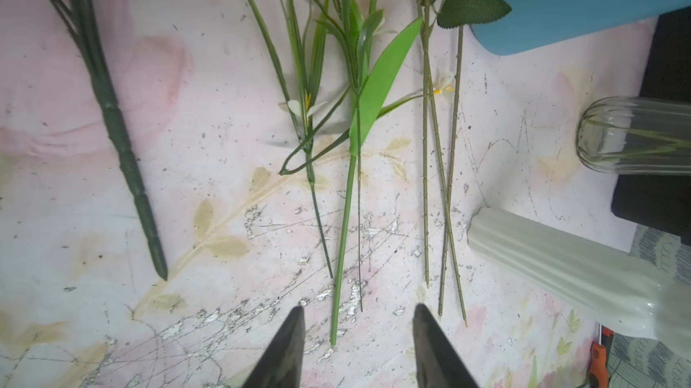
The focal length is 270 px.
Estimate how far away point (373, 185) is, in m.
0.25
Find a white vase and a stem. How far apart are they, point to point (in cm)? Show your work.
White vase: at (607, 282), depth ≈ 20.7 cm
Stem: at (353, 159), depth ≈ 22.4 cm
Difference across the image ≈ 21.3 cm
Depth difference = 22.4 - 20.7 = 1.7 cm
Straight-line distance = √(difference across the image² + depth difference²) = √(21.3² + 1.7²) = 21.4 cm
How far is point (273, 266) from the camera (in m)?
0.22
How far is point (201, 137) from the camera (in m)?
0.19
